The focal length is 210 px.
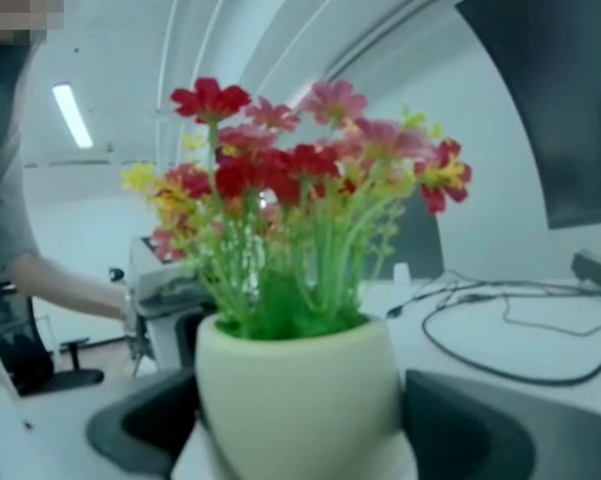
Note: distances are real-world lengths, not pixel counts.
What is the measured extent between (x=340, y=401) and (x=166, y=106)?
1725 millimetres

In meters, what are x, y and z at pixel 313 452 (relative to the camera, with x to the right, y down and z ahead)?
(0.006, 0.072, 0.052)

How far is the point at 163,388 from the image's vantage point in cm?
6.0

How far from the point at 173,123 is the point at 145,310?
5.668 feet

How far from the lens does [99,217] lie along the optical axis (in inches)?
107.71

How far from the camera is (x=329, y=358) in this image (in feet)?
0.20

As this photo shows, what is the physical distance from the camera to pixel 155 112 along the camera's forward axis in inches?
46.62

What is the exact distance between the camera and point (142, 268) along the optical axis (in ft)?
0.50

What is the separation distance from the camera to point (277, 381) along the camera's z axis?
5.9 cm

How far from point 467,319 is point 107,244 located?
4131 millimetres

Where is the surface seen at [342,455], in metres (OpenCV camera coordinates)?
(0.016, 0.076, 0.053)

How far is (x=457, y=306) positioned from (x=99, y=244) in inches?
163.50

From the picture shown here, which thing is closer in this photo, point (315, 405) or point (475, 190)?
point (315, 405)

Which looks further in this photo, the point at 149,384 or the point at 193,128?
the point at 193,128

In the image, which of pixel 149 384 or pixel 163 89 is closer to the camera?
pixel 149 384

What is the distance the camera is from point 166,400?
0.06 meters

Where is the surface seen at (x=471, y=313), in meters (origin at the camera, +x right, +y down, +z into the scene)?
(0.251, 0.099, 0.255)

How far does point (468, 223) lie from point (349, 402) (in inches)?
28.78

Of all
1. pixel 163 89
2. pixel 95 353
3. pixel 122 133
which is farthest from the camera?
pixel 122 133

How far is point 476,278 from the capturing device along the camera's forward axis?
555mm

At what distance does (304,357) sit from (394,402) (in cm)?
5.2

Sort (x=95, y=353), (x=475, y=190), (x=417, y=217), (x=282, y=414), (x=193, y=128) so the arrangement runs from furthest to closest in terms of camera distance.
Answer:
(x=95, y=353) > (x=193, y=128) > (x=475, y=190) > (x=417, y=217) > (x=282, y=414)

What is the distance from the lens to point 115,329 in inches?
96.93
